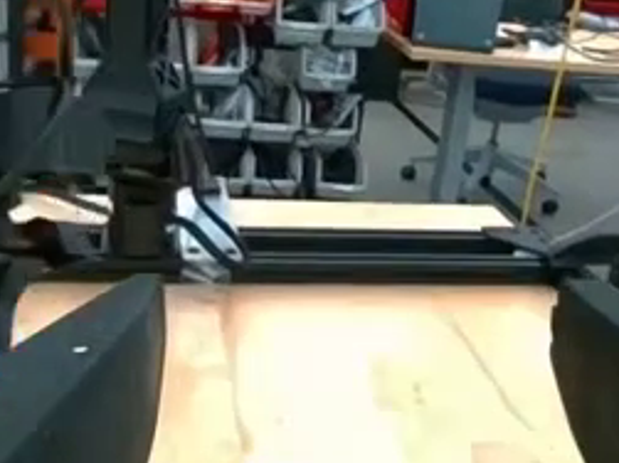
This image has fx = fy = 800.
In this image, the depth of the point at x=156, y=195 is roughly 62.1cm.
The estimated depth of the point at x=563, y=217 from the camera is 288.1cm.
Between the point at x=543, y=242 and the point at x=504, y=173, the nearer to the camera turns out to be the point at x=543, y=242.
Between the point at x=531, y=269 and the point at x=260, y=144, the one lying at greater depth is the point at x=260, y=144.
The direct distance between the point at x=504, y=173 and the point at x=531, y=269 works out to 253.1cm.
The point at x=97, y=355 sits 8.0cm from the camera.
